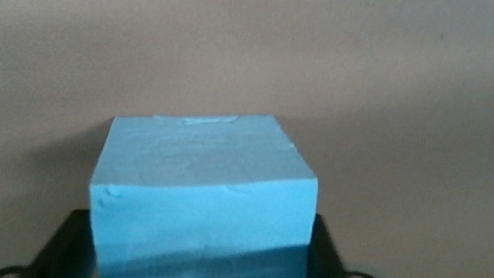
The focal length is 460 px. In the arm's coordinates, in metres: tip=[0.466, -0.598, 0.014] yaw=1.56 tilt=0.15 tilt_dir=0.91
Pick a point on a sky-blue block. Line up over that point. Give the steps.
Sky-blue block: pixel (204, 201)
Spot straight below the gripper: (196, 249)
Error right in the picture ≈ 0.001 m
Error up in the picture ≈ 0.036 m
Picture right, in the arm's axes = (cos(yaw), sin(yaw)) = (cos(1.56), sin(1.56)) = (0.011, 1.000)
Picture up, in the arm's axes = (-sin(yaw), cos(yaw)) = (-1.000, 0.011)
Move = error right * picture right + error up * picture up = 0.001 * (0.011, 1.000) + 0.036 * (-1.000, 0.011) = (-0.036, 0.001) m
Target = tip + move = (0.466, -0.598) + (-0.036, 0.001) = (0.430, -0.597) m
Distance to move = sqrt((-0.036)^2 + 0.001^2) = 0.036 m
Lined up already (within 0.02 m)? 0.036 >= 0.02, so no
